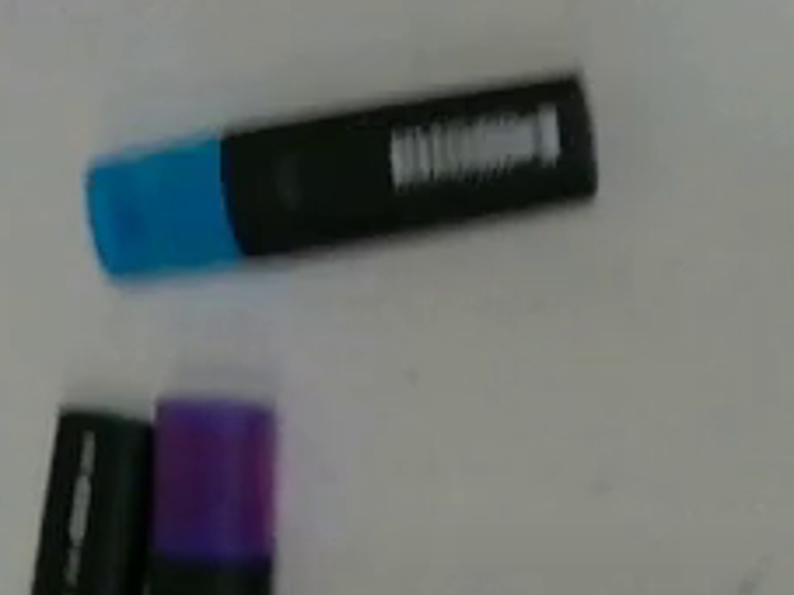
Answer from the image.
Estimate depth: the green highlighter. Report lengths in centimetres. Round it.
Around 29 centimetres
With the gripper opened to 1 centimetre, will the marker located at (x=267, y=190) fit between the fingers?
No
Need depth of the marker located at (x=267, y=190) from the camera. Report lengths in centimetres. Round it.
Around 27 centimetres
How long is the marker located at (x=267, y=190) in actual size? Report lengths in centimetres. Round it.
Around 10 centimetres
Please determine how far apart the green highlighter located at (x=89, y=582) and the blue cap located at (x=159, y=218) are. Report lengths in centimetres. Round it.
Around 8 centimetres
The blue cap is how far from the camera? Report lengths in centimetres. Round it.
Around 28 centimetres
